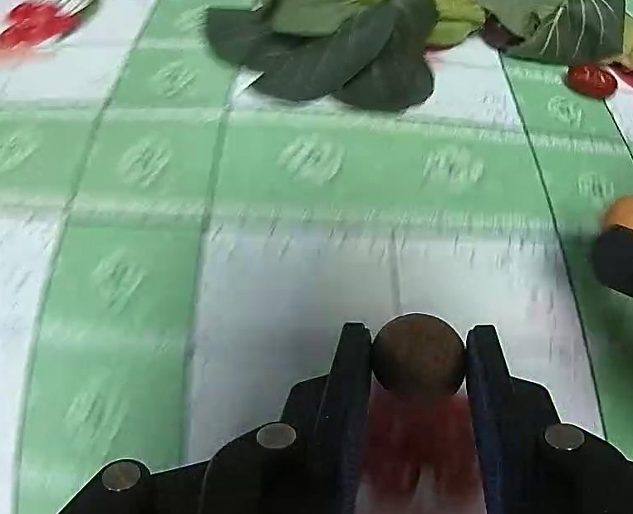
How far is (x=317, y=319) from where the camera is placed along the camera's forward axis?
168 millimetres

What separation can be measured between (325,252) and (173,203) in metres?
0.061

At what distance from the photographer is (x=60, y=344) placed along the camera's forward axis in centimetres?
15.9

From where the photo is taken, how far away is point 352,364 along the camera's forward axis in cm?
10.5

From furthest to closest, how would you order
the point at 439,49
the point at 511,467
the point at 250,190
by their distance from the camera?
the point at 439,49
the point at 250,190
the point at 511,467

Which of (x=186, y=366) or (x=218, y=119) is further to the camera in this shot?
(x=218, y=119)

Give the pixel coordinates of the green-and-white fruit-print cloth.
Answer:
(339, 177)

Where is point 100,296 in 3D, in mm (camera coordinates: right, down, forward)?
(-77, 14, 169)

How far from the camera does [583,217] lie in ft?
0.638

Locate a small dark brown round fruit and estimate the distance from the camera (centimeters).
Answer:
(418, 361), 11.3 centimeters

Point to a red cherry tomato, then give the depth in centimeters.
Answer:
(590, 79), 23.1 centimeters

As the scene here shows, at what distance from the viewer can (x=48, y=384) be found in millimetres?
151

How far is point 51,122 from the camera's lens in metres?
0.209

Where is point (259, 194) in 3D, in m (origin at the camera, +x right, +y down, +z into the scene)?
(-0.022, -0.023, 0.193)

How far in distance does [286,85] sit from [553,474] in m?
0.192

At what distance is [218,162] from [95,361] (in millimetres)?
90

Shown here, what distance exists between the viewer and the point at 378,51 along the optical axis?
0.216 m

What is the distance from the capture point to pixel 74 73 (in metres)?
0.225

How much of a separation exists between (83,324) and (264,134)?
0.105 m

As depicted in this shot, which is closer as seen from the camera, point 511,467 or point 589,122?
point 511,467
